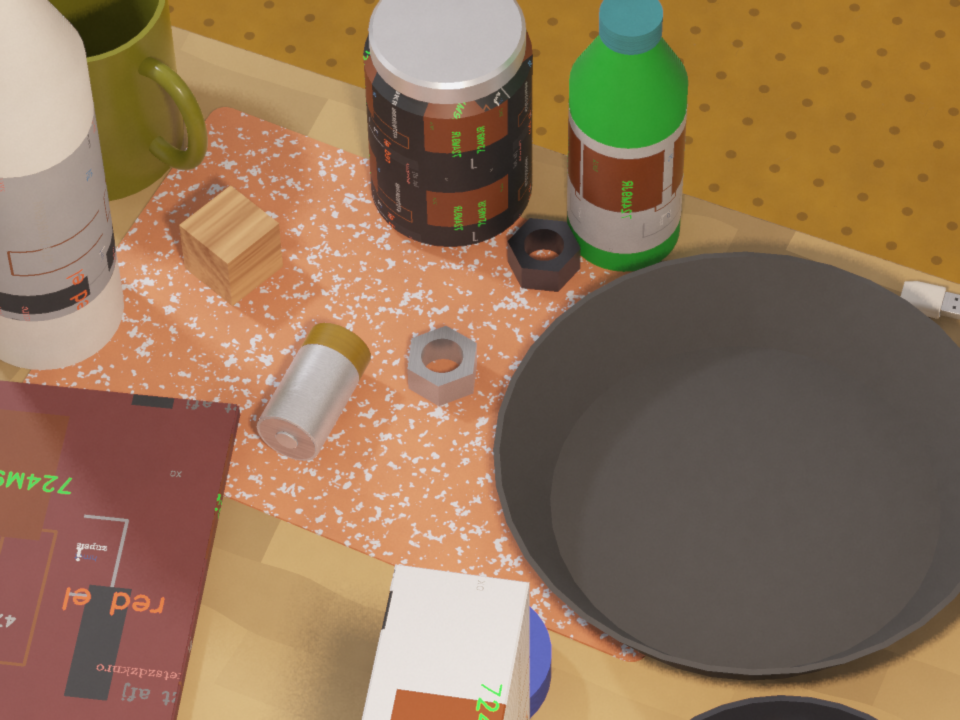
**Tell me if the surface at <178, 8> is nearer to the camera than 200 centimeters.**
No

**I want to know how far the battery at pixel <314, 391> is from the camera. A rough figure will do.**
166 centimeters

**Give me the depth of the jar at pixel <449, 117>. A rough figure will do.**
166 centimeters

